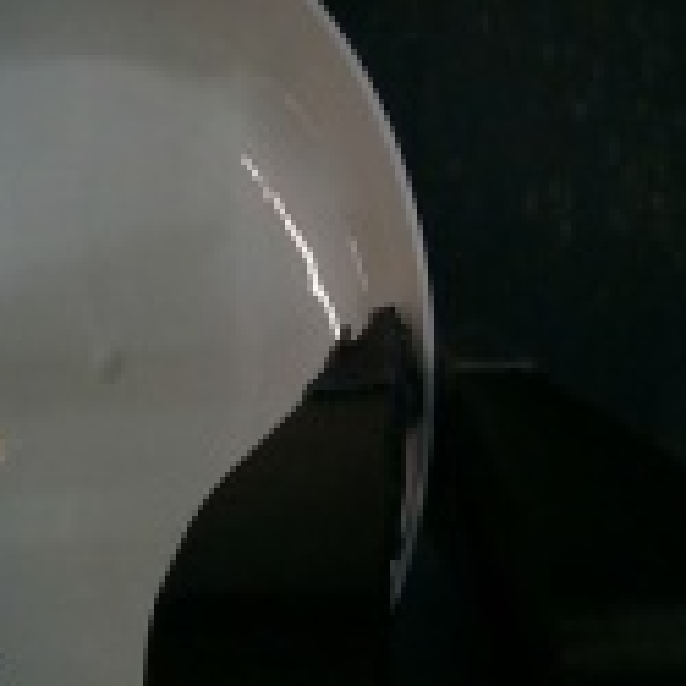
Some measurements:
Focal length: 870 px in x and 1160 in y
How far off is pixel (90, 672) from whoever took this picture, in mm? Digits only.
150
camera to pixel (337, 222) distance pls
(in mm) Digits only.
148
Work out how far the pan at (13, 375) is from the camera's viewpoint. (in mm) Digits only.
153
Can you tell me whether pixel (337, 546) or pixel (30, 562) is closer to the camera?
pixel (337, 546)
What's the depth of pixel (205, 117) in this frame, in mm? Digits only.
150
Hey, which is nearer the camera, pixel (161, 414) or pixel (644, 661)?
pixel (644, 661)
